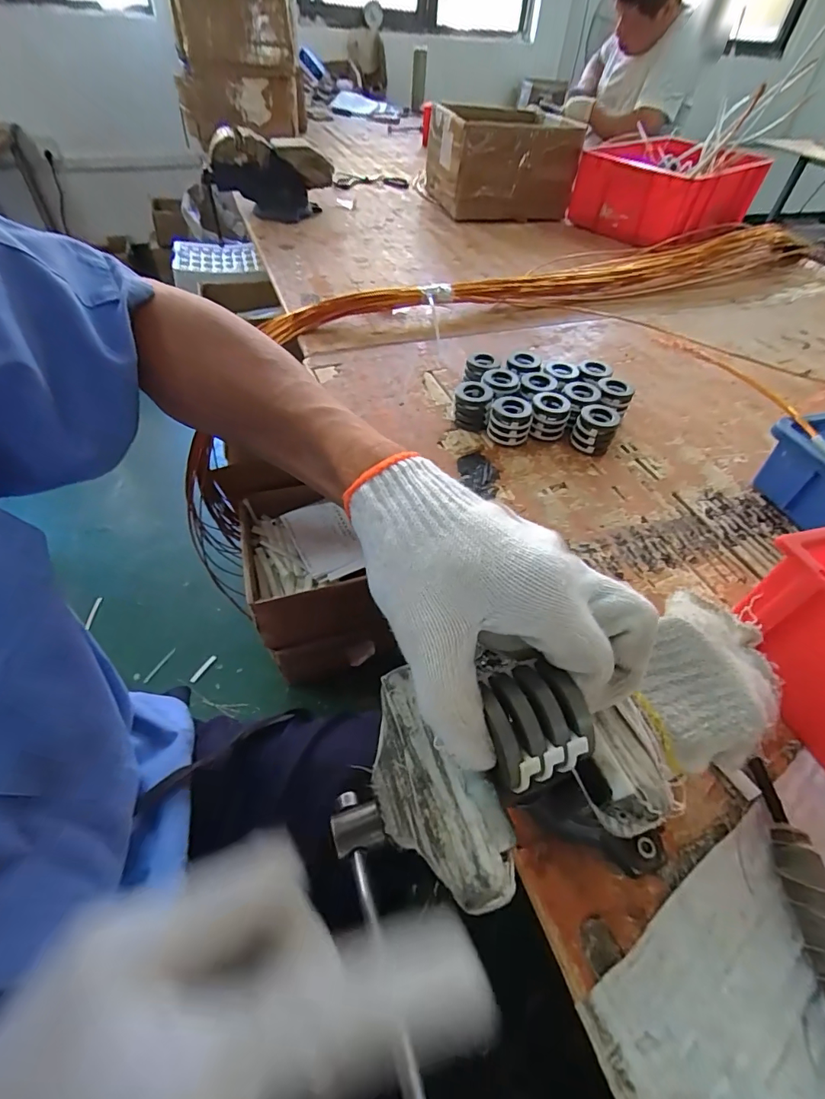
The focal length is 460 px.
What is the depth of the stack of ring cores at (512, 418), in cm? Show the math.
Opposite edges: (509, 395), (509, 447)
Physical span ≈ 6.3 cm
Apparent span = 447 − 395 = 52 px
Depth = focal length × physical span / apparent span = 460 × 6.3 / 52 = 55.7 cm
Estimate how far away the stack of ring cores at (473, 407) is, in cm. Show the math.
Opposite edges: (473, 381), (473, 432)
Physical span ≈ 6.4 cm
Apparent span = 432 − 381 = 51 px
Depth = focal length × physical span / apparent span = 460 × 6.4 / 51 = 57.7 cm
